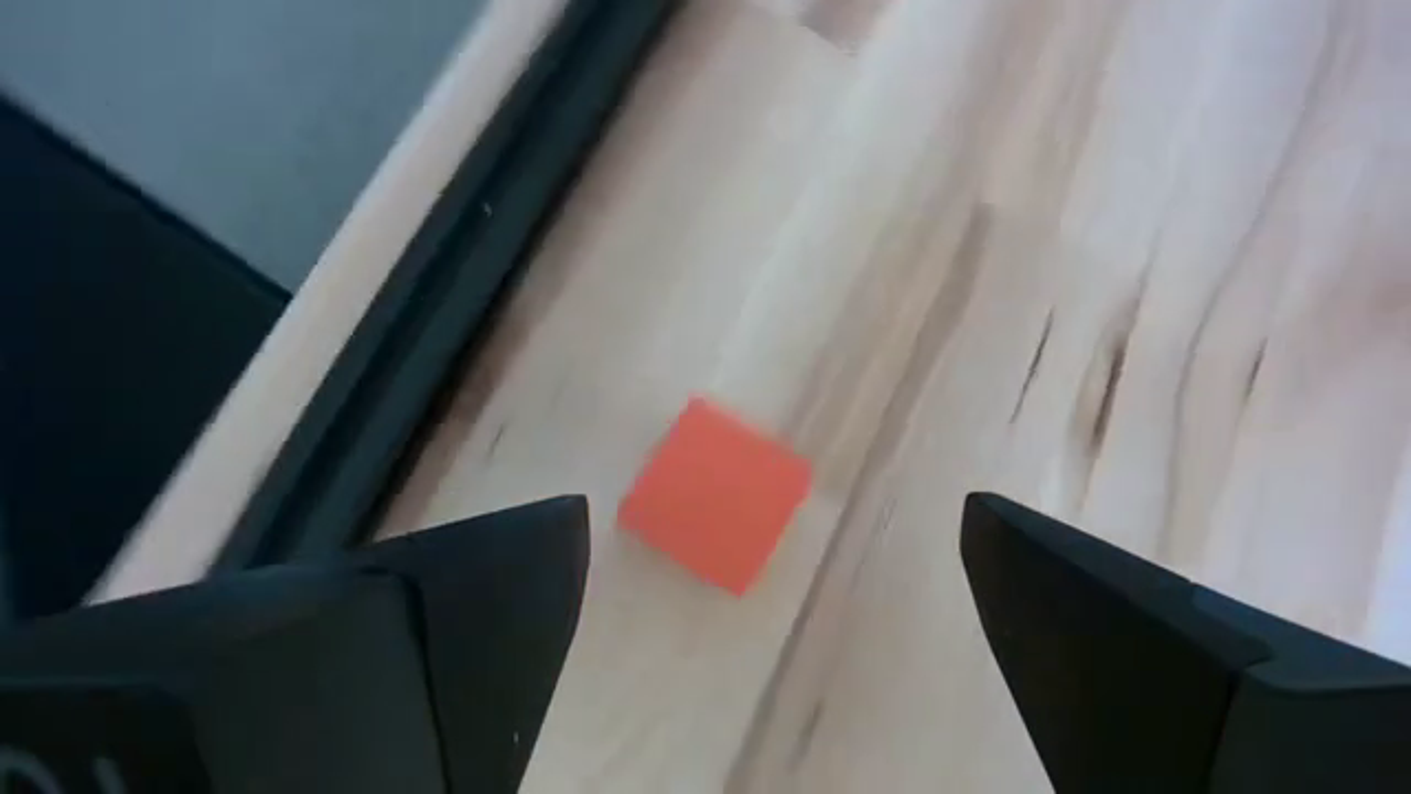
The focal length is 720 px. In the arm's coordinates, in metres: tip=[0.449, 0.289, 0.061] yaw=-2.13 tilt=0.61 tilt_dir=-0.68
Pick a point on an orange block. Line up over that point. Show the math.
Orange block: at (715, 495)
Spot straight below the gripper: (756, 539)
Error right in the picture ≈ -0.008 m
Error up in the picture ≈ 0.008 m
Picture right, in the arm's axes = (cos(yaw), sin(yaw)) = (cos(-2.13), sin(-2.13)) = (-0.531, -0.848)
Picture up, in the arm's axes = (-sin(yaw), cos(yaw)) = (0.848, -0.531)
Move = error right × picture right + error up × picture up = -0.008 × (-0.531, -0.848) + 0.008 × (0.848, -0.531) = (0.011, 0.003) m
Target = tip + move = (0.449, 0.289) + (0.011, 0.003) = (0.460, 0.292) m
Distance to move = √(0.011² + 0.003²) = 0.011 m
Already lined up (within 0.02 m)? 0.011 < 0.02, so yes
